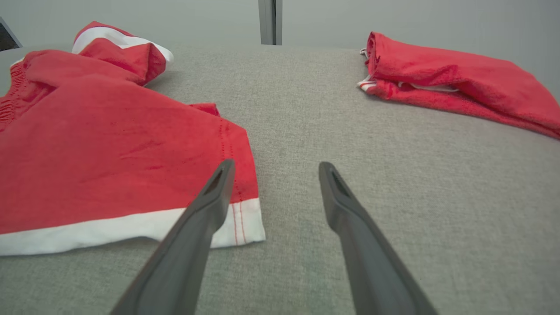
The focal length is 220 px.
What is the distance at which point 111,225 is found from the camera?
0.408 feet

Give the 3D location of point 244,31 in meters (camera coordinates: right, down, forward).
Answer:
(-0.100, -0.362, 0.627)

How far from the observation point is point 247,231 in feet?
0.41

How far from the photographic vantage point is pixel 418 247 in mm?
125

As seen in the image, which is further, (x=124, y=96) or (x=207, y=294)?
(x=124, y=96)

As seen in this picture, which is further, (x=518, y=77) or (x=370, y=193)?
(x=518, y=77)

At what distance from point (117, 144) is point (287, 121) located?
0.426ft

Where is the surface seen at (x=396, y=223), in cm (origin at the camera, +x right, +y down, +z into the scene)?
(7.5, 4.4, 13.4)

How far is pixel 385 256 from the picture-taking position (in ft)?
0.20

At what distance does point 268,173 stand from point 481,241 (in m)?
0.14

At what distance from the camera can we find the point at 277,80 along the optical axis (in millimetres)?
251

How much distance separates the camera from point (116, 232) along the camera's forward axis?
123 millimetres

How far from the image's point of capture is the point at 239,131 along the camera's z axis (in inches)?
5.70

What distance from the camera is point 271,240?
0.420 feet

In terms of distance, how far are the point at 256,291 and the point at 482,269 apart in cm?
12.9

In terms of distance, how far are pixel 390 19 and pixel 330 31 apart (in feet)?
0.50

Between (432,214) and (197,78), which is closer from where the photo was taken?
(432,214)

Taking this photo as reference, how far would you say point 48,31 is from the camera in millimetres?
730

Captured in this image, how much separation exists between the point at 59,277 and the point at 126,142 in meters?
0.09

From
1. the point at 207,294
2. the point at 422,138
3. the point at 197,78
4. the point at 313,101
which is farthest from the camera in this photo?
the point at 197,78

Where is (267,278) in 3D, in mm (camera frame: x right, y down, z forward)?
(-6, 67, 116)

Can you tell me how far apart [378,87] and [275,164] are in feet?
0.45

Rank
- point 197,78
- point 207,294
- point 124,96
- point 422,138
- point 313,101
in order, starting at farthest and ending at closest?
point 197,78
point 313,101
point 422,138
point 124,96
point 207,294
